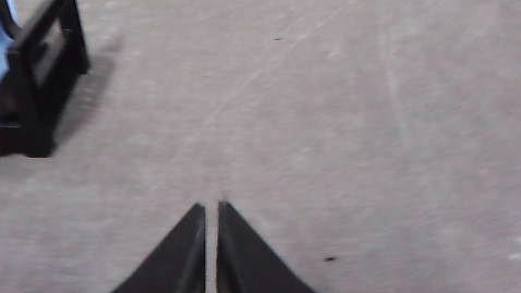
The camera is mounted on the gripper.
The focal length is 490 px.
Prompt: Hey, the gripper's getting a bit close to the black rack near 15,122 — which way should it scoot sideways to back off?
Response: right

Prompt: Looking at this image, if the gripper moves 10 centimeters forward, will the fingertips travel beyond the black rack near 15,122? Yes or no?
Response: no

